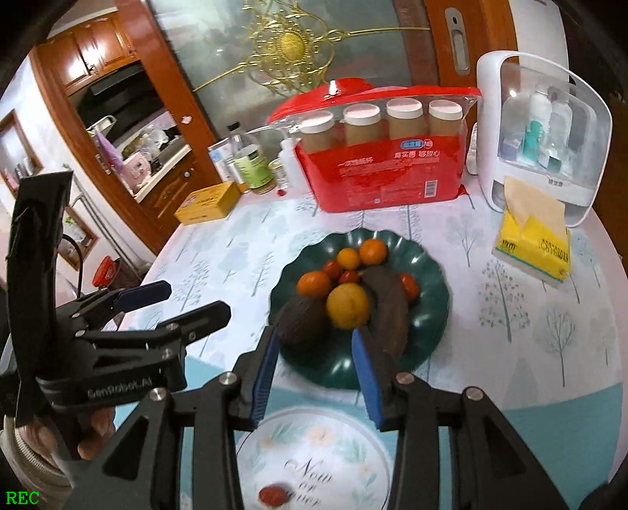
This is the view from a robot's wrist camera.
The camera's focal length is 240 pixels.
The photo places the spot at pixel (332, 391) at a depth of 26.4 cm.
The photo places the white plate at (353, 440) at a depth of 22.0 cm.
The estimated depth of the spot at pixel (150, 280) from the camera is 52.4 cm.
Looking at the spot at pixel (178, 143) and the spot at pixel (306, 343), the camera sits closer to the spot at pixel (306, 343).
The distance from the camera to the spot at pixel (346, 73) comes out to 39.3 cm.
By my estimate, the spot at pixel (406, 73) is 37.2 cm from the camera.
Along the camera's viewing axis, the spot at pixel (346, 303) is 27.0 cm out.
